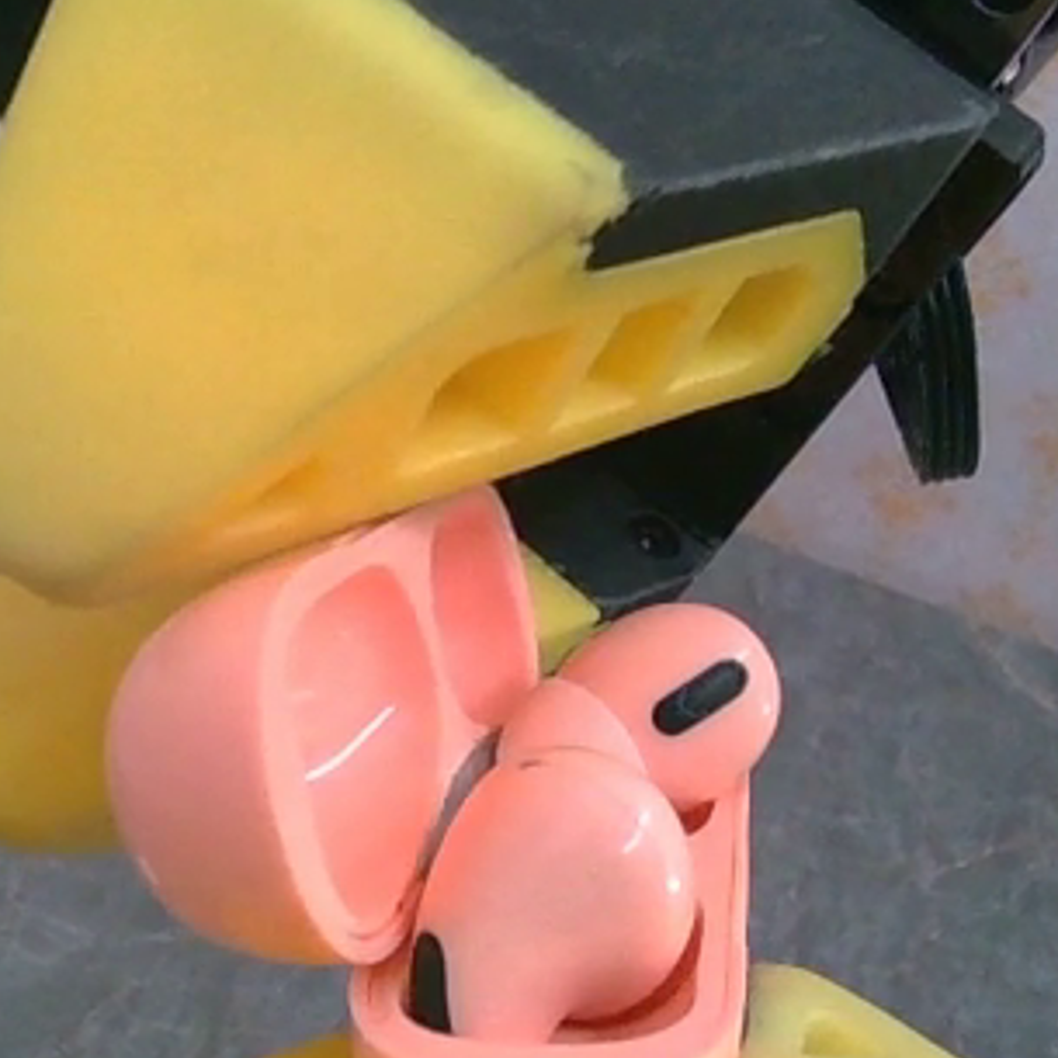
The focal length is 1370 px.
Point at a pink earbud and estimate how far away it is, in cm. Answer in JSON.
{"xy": [563, 886], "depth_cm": 7.2}
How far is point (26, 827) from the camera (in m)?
0.099
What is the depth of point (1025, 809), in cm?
58.1
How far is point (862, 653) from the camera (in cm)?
66.9
